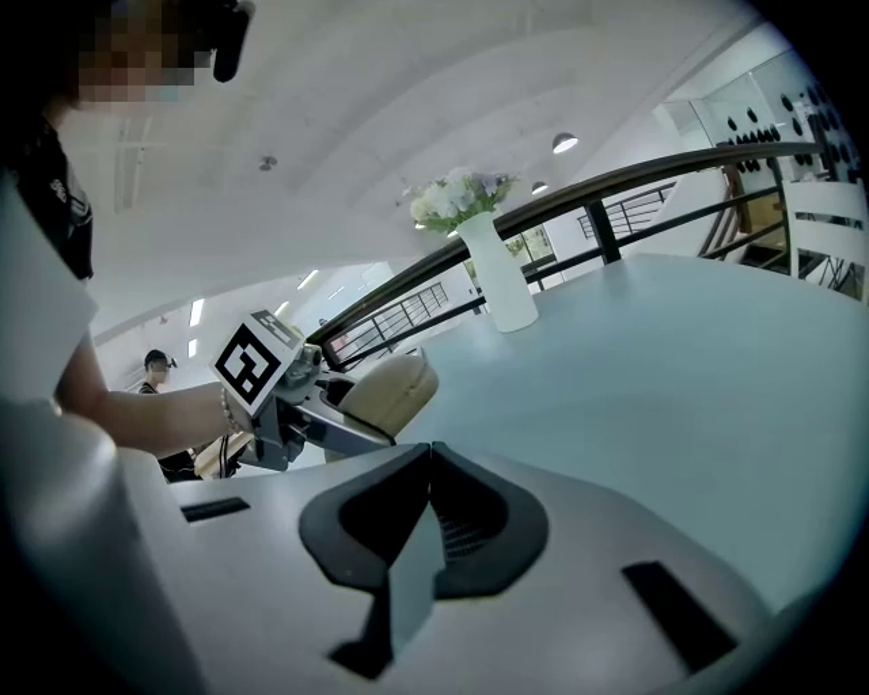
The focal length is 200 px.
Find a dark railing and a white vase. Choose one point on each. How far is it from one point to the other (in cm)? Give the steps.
Dark railing: pixel (587, 194), depth ~ 48.5 cm
White vase: pixel (498, 276), depth ~ 38.1 cm
Difference in the image plane ~ 50.6 cm
Depth difference = 48.5 - 38.1 = 10.4 cm
Distance = sqrt(difference in the image plane**2 + depth difference**2) = sqrt(50.6**2 + 10.4**2) = 51.7 cm
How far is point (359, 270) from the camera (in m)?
5.014
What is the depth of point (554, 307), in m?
0.409
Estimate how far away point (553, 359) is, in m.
0.255
